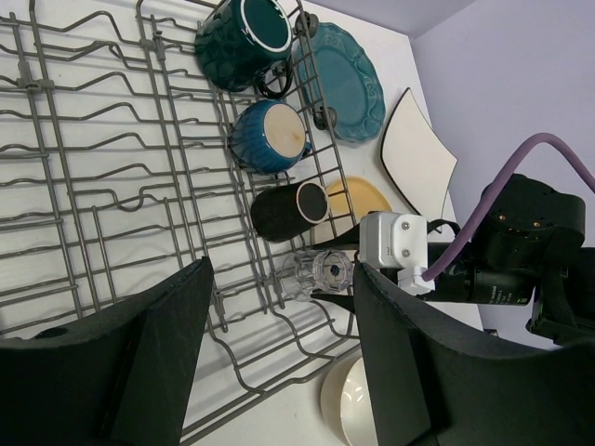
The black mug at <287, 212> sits 0.40 m from the camera.
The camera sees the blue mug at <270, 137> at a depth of 0.40 m.
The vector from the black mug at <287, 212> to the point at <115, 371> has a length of 0.33 m.
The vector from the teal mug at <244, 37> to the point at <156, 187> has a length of 0.18 m.
